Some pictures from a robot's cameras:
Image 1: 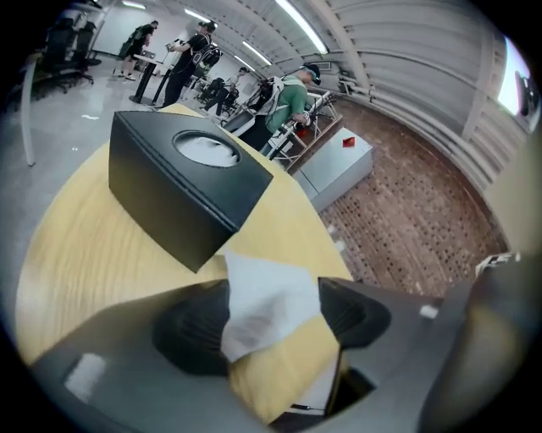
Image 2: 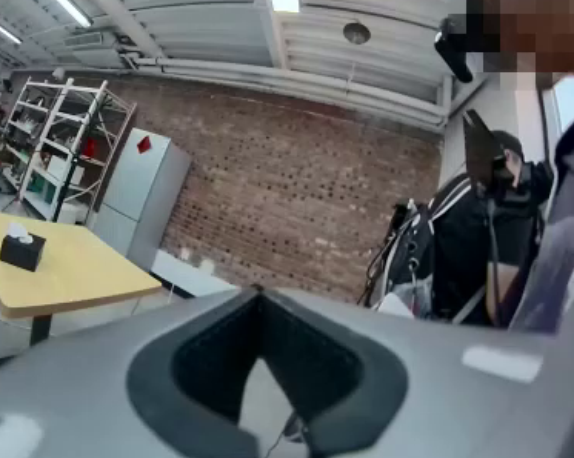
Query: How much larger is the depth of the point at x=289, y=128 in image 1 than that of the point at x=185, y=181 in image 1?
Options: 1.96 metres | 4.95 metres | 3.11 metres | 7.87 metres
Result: 1.96 metres
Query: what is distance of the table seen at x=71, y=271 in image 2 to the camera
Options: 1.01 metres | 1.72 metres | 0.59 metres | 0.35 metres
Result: 0.59 metres
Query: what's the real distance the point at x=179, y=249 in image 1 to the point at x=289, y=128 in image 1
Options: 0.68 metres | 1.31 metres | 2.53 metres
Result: 2.53 metres
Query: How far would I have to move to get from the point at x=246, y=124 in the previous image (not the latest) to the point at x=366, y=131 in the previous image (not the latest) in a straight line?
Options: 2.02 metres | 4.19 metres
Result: 2.02 metres
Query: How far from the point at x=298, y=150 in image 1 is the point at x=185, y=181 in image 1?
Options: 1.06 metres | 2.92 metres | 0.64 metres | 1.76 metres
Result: 2.92 metres
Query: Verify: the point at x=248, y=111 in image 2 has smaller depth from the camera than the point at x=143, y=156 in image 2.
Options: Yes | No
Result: No
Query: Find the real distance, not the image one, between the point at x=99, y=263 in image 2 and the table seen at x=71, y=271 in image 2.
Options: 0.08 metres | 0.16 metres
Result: 0.16 metres
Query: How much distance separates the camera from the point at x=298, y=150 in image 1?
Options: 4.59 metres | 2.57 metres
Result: 2.57 metres
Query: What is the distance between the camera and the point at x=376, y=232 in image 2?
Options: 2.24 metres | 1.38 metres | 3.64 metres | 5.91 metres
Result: 2.24 metres
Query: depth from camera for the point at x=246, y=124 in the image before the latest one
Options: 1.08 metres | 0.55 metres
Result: 1.08 metres
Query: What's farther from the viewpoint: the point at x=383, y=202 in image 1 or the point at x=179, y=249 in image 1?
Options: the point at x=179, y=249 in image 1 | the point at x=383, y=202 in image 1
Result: the point at x=383, y=202 in image 1
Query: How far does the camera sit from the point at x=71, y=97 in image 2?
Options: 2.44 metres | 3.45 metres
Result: 2.44 metres
